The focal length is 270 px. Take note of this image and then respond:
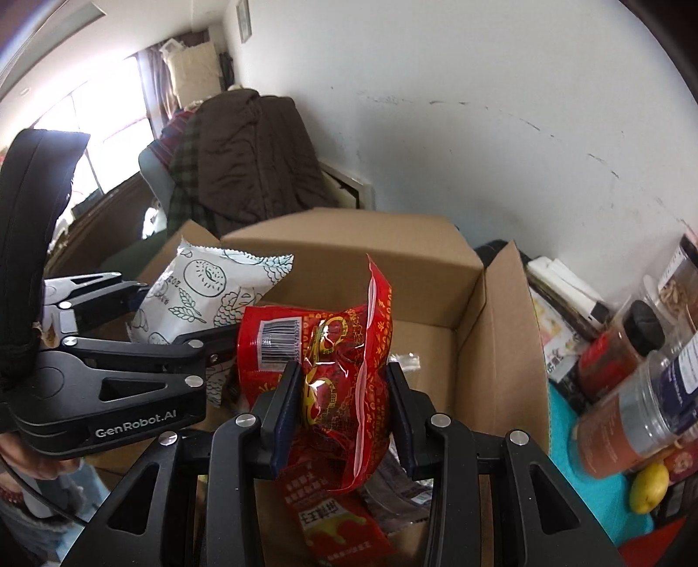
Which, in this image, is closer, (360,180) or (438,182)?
(438,182)

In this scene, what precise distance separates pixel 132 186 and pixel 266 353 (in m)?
1.024

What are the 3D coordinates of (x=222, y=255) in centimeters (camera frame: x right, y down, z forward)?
(-7.0, -2.4, 14.1)

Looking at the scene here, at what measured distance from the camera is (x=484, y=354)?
0.156 meters

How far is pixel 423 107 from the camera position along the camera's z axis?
1.350 ft

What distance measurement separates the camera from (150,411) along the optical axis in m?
0.067

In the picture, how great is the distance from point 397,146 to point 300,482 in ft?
2.074

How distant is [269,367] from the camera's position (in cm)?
12.9

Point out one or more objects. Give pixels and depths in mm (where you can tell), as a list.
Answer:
- red foil snack bag (332,371): 103 mm
- red sachet (336,524): 114 mm
- dark wrapped pack (402,480)
- lemon (650,486)

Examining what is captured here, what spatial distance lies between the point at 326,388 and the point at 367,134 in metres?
0.705

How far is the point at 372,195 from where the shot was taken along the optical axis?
0.739m

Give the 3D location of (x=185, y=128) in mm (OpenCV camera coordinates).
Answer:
(-393, -417, 479)

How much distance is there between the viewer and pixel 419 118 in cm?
43.9

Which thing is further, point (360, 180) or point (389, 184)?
point (360, 180)

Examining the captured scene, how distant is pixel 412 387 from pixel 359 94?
696mm

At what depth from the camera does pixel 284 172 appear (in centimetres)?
65.9

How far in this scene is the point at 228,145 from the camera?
52.9cm

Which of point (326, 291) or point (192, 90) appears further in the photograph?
point (192, 90)
